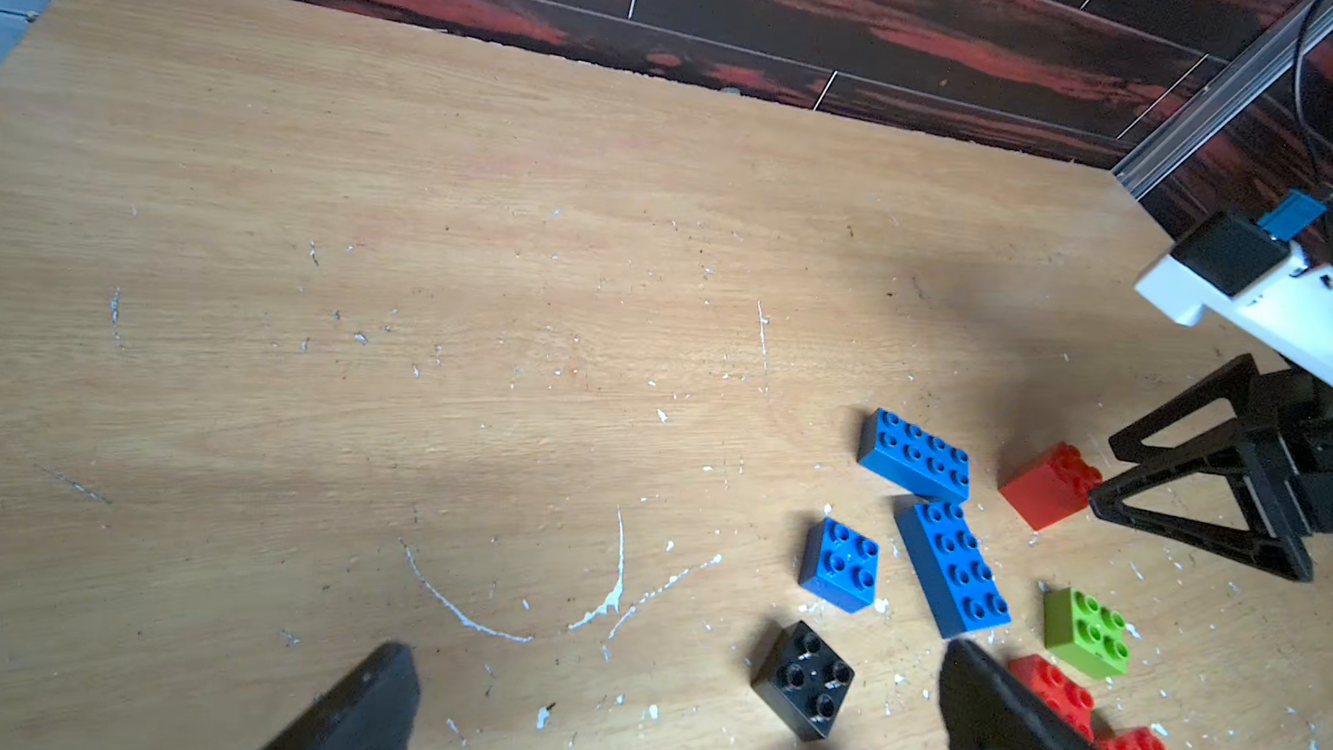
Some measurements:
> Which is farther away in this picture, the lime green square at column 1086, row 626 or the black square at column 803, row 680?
The lime green square is the more distant one.
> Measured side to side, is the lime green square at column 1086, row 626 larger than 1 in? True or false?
true
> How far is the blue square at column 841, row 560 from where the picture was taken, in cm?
About 26.4 cm.
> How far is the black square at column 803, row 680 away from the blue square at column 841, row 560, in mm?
Roughly 58 mm in a straight line.
